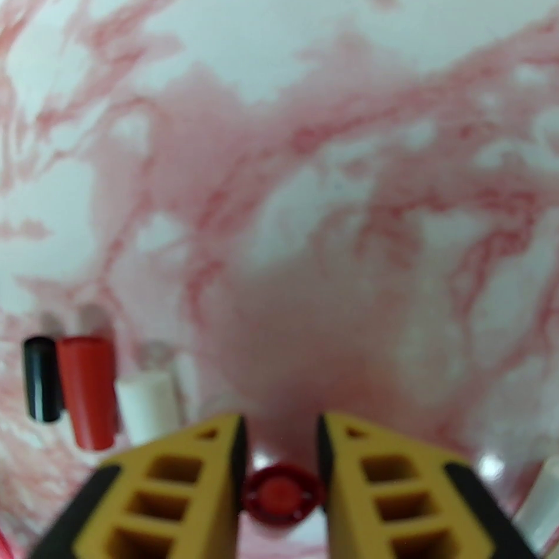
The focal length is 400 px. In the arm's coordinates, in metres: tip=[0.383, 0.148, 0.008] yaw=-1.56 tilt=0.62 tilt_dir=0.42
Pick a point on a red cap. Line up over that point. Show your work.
Red cap: at (280, 495)
Spot straight below the gripper: (299, 424)
Gap right in the image ≈ -0.002 m
Gap up in the image ≈ -0.018 m
Image right, in the arm's axes = (cos(yaw), sin(yaw)) = (cos(-1.56), sin(-1.56)) = (0.011, -1.000)
Image up, in the arm's axes = (-sin(yaw), cos(yaw)) = (1.000, 0.011)
Move = gap right * image right + gap up * image up = -0.002 * (0.011, -1.000) + (-0.018) * (1.000, 0.011) = (-0.018, 0.002) m
Target = tip + move = (0.383, 0.148) + (-0.018, 0.002) = (0.365, 0.150) m
Length of the move = sqrt((-0.018)^2 + 0.002^2) = 0.018 m
Lined up before the move (within 0.02 m)? 0.018 < 0.02, so yes
